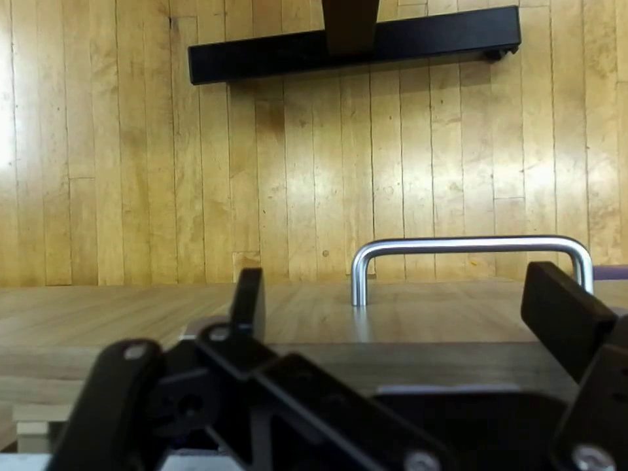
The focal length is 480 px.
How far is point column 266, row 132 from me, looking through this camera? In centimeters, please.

Somewhere near 97.3 centimeters.

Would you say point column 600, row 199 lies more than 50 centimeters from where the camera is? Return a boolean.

True

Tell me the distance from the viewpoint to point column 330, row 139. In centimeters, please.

Point column 330, row 139 sits about 96.6 centimeters away.

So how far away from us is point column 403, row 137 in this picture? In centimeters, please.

95.8 centimeters or so.

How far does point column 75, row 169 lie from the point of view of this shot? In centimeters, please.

Estimated at 99.9 centimeters.

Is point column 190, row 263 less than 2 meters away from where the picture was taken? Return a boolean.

True

